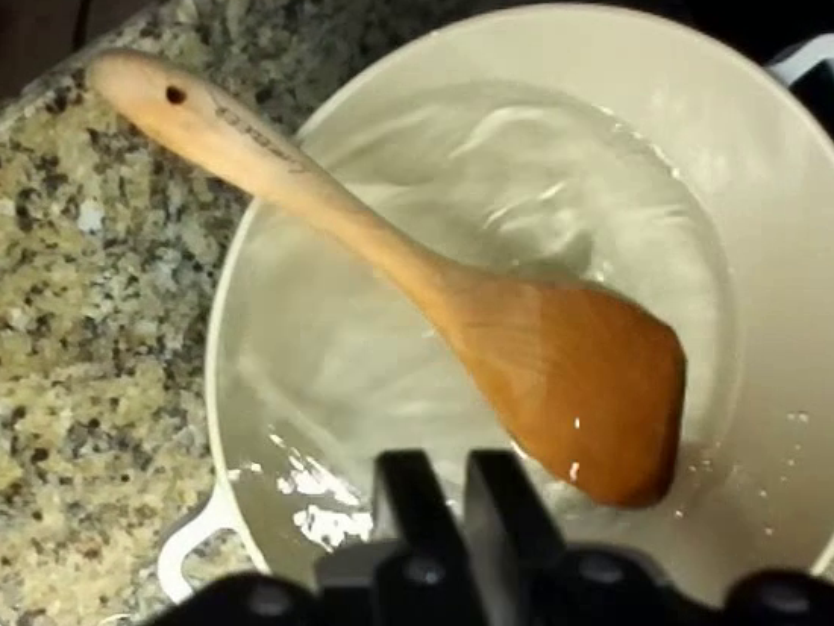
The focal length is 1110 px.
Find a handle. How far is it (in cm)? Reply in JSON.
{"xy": [208, 523], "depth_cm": 37.8}
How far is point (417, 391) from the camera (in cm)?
47.6
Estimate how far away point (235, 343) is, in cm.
38.7
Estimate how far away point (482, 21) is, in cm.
35.8
